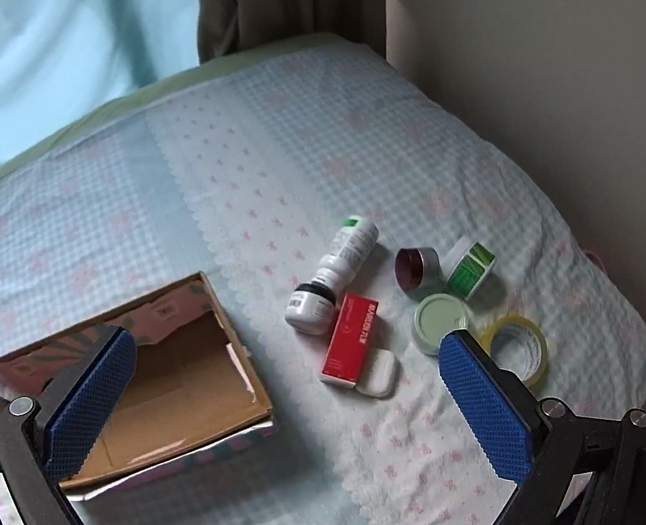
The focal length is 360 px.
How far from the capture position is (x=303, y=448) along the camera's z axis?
381mm

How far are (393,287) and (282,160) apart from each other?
0.267m

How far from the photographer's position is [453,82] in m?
0.761

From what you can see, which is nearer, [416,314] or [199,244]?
[416,314]

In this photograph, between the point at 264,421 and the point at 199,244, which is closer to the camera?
the point at 264,421

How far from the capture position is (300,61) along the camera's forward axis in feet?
2.225

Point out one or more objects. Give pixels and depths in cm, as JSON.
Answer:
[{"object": "red box", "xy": [351, 340], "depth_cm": 40.6}, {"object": "yellow tape roll", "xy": [518, 346], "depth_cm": 42.7}, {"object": "red-lined jar", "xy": [415, 267], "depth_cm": 43.8}, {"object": "small white case", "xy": [378, 380], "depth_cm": 40.6}, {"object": "bed", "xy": [229, 173], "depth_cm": 54.7}, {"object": "open cardboard box", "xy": [184, 385], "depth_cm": 40.3}]

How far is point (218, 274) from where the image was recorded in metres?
0.474

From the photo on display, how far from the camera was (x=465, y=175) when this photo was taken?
55.1 cm

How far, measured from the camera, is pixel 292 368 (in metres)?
0.428

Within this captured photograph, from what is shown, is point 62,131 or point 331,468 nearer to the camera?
point 331,468

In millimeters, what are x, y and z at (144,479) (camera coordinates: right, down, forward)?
(-196, 257, 323)

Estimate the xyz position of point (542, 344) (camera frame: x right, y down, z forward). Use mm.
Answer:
(277, 109, 387)

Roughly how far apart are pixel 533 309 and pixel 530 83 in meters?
0.454

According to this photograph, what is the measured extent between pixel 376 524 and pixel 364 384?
0.578ft

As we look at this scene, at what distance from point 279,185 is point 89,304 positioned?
0.340 metres

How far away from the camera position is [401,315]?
1.510 ft

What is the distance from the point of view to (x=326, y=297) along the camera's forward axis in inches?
16.69
